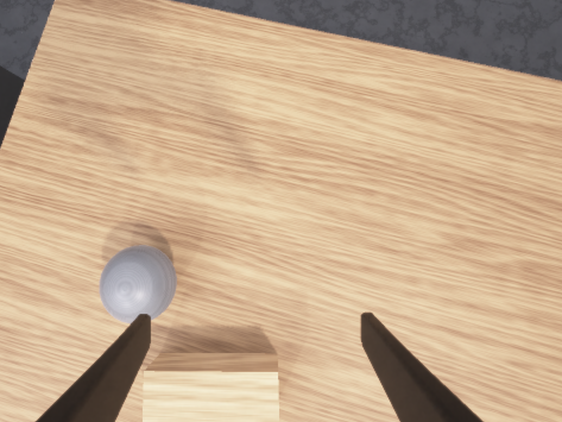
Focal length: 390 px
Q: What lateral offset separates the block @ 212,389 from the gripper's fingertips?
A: left: 22 millimetres
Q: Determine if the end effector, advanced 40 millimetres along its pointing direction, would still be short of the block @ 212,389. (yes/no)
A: yes
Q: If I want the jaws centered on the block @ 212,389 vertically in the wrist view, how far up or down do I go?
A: down: 67 millimetres
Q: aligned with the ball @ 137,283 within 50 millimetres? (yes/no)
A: no
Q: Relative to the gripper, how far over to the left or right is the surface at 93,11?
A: left: 115 millimetres
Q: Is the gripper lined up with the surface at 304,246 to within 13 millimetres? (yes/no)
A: no
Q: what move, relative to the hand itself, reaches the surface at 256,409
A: right: 1 millimetre / down: 76 millimetres / forward: 72 millimetres
